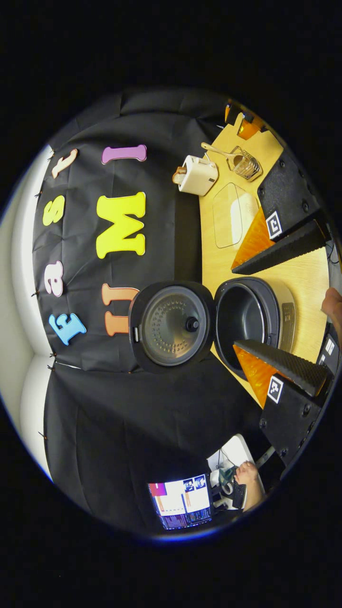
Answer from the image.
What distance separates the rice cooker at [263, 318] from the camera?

About 19.7 centimeters from the camera.

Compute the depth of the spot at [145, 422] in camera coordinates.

The camera is 63.9 centimeters from the spot at [145, 422].

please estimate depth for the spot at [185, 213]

Close to 69.5 centimeters.

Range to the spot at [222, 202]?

The depth is 42.8 centimeters.

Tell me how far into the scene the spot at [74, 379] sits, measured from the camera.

About 73.5 centimeters.

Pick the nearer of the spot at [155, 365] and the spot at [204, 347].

Going with the spot at [155, 365].

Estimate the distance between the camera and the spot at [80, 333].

About 76.9 centimeters from the camera.

